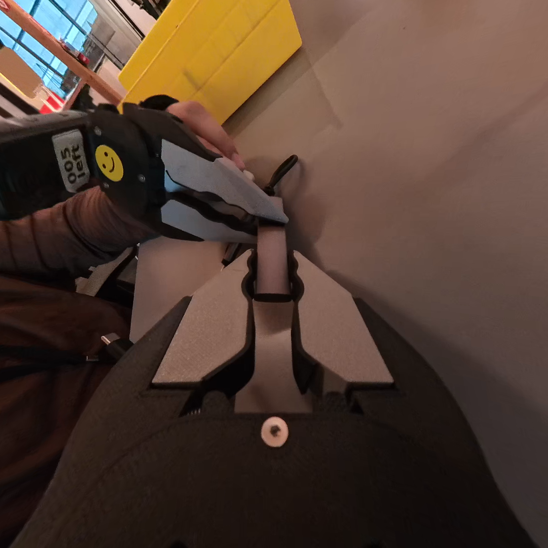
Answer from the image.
Find the distance between the hub at (271, 246) and the camera.

15.4 centimetres

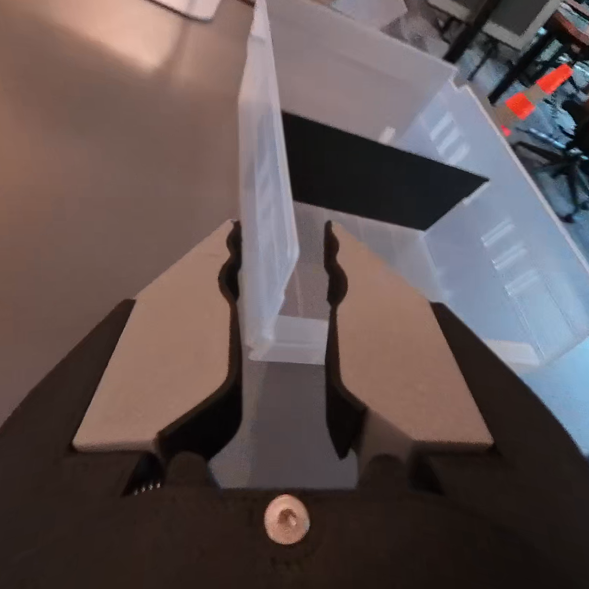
Find the distance between the black divider at (371, 180) and the camera.

30.1 centimetres

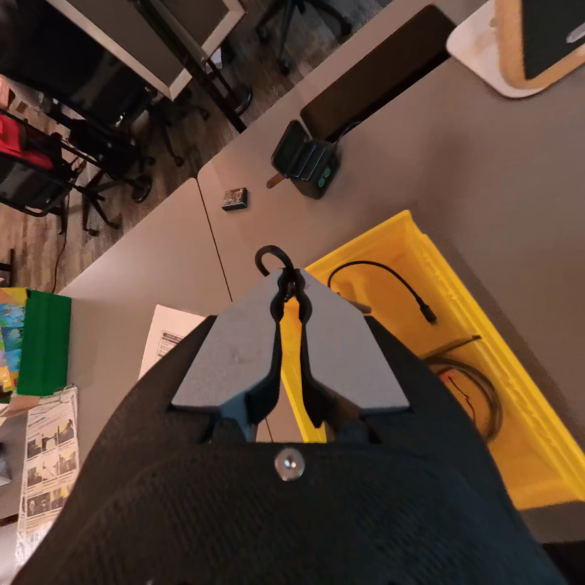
Find the distance between the battery charger at (311, 164) and the camera.

38.4 centimetres

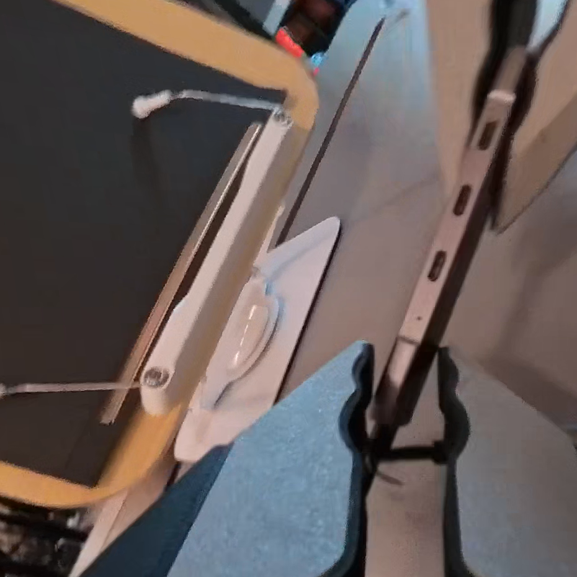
Find the distance between the slim grey hub at (463, 199) and the camera.

13.6 centimetres

